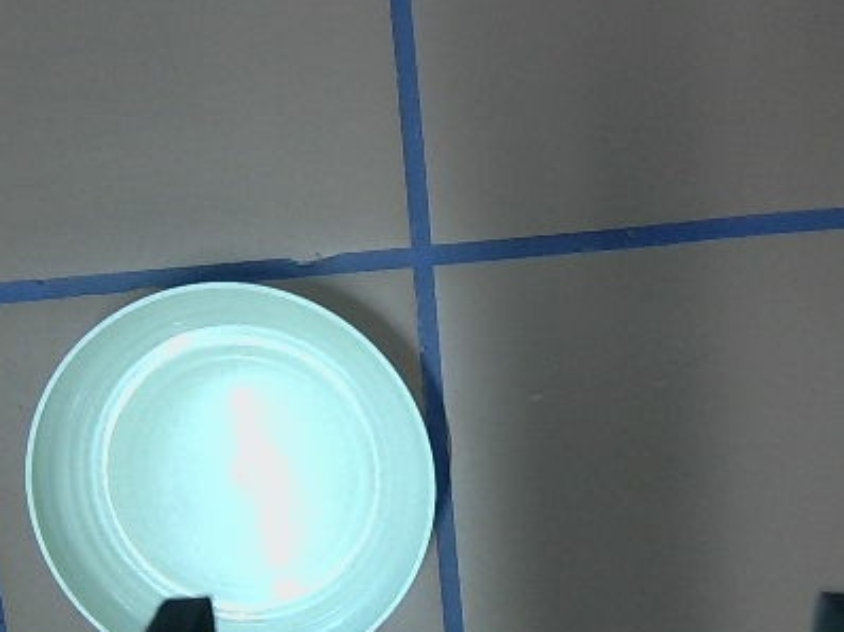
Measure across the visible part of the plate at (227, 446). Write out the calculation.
Real size ~ 19.4 cm
Edges: (34, 415), (426, 540)
Apparent size = sqrt((426 - 34)**2 + (540 - 415)**2) = 411 px
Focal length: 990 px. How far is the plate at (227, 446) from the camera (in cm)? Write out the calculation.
Depth = focal length * real size / apparent size = 990 * 19.4 / 411 = 46.7 cm
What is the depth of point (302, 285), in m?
0.47
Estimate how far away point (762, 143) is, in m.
0.46
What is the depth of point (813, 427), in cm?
48.1
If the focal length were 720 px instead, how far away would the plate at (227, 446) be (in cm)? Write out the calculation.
Depth = focal length * real size / apparent size = 720 * 19.4 / 411 = 34.0 cm
